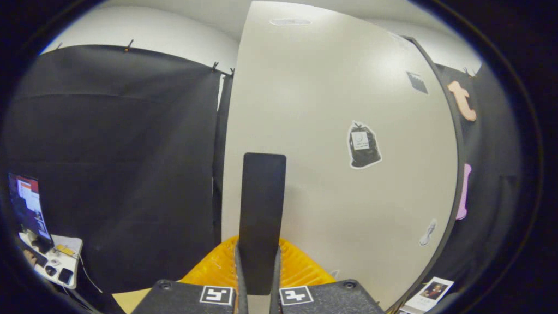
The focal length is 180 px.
Operator: What's the distance to the point at (x=161, y=112) from the camera position, in millimeters? Digits only.
Robot: 749
Operator: Give an estimate of the distance between the point at (x=339, y=272) and the point at (x=121, y=105). [millimeters] Digits only.
Robot: 1013
Operator: In this picture, how far from the camera is the point at (x=121, y=105), in millimeters? Digits only.
Robot: 561
Operator: Quick check: how far is the point at (x=160, y=250) from the point at (x=230, y=274), in millimeters? Digits only.
Robot: 906
Operator: Does the point at (x=321, y=210) lie beyond 60 mm of the camera? (Y/N)
Robot: Y
